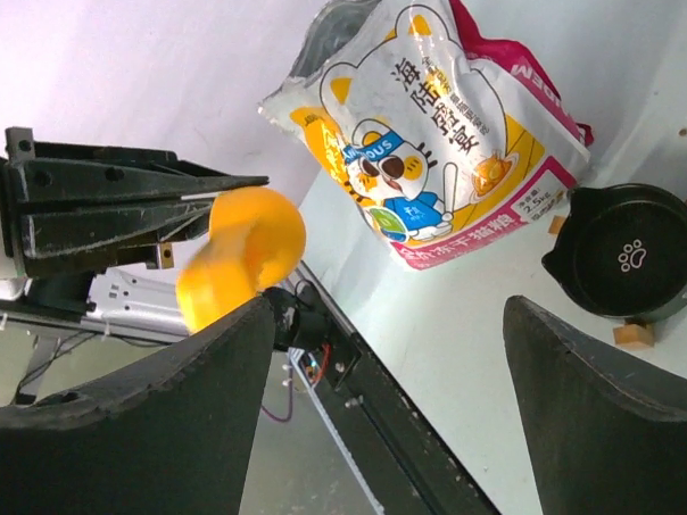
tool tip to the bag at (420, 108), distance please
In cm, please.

approx. 34.3cm

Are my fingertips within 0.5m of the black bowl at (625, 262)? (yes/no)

yes

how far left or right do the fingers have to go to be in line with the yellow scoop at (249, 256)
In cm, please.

left by 7.3cm

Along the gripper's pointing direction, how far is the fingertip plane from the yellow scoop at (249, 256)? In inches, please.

approx. 3.1in

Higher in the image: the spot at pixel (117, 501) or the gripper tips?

the gripper tips

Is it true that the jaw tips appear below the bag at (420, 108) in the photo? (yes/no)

yes

